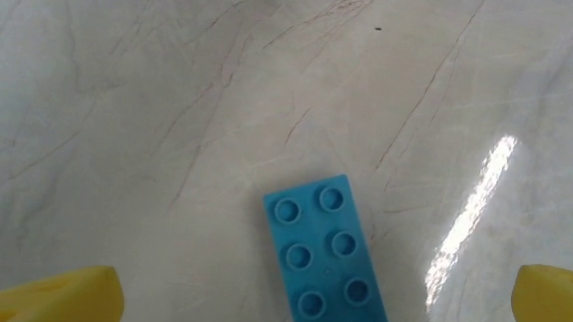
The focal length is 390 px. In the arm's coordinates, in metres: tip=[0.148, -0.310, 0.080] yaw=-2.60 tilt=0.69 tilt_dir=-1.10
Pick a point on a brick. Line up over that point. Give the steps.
Brick: at (328, 272)
Going straight down, the gripper lands at: (309, 270)
Gap right in the image ≈ 0.007 m
Gap up in the image ≈ -0.001 m
Image right, in the arm's axes = (cos(yaw), sin(yaw)) = (cos(-2.60), sin(-2.60)) = (-0.857, -0.516)
Image up, in the arm's axes = (-sin(yaw), cos(yaw)) = (0.516, -0.857)
Move = gap right × image right + gap up × image up = 0.007 × (-0.857, -0.516) + (-0.001) × (0.516, -0.857) = (-0.007, -0.003) m
Goal = tip + move = (0.148, -0.310) + (-0.007, -0.003) = (0.141, -0.313) m
Distance to move = √((-0.007)² + (-0.003)²) = 0.008 m
Lined up already (within 0.02 m)? 0.008 < 0.02, so yes
